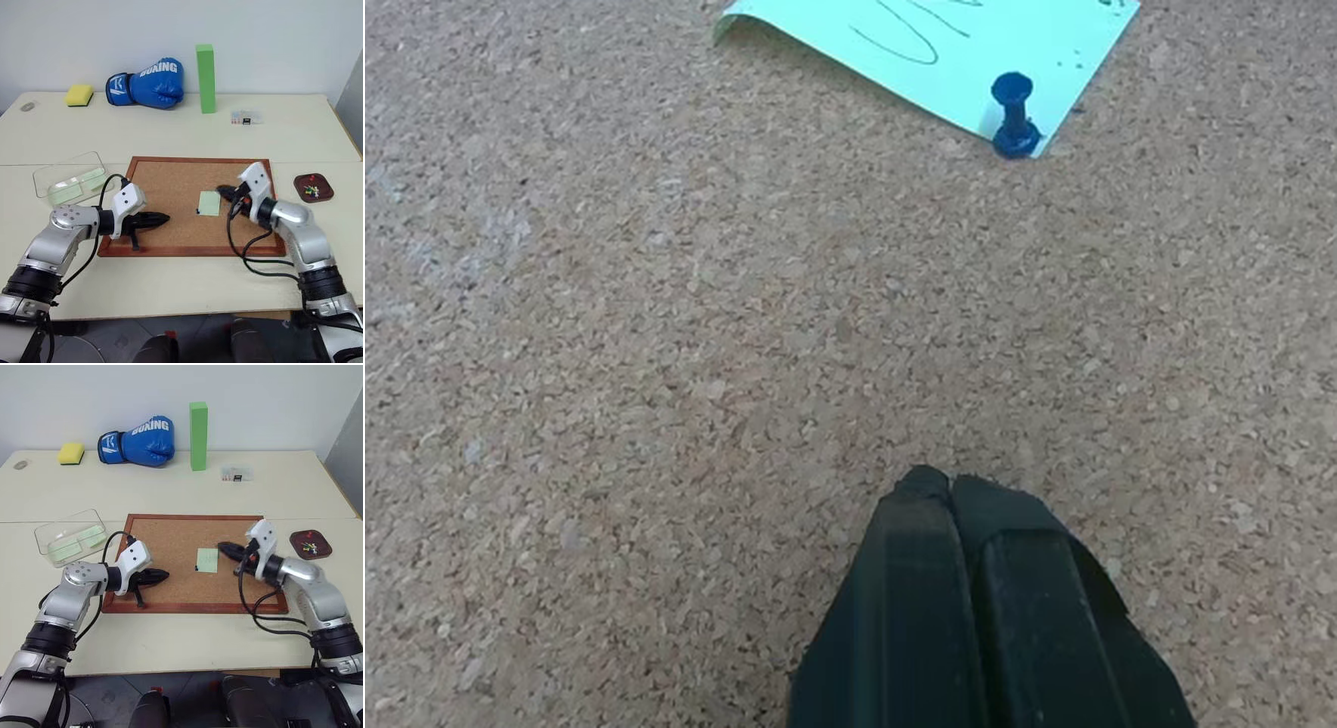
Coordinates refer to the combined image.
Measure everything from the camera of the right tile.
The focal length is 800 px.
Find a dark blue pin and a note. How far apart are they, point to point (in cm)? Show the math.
Dark blue pin: pixel (1014, 115), depth ≈ 13.7 cm
Note: pixel (927, 19), depth ≈ 16.1 cm
Difference in the image plane ≈ 3.3 cm
Depth difference = 16.1 - 13.7 = 2.4 cm
Straight-line distance = √(difference in the image plane² + depth difference²) = √(3.3² + 2.4²) = 4.1 cm
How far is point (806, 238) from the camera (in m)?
0.134
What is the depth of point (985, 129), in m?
0.145
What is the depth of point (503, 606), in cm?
10.5
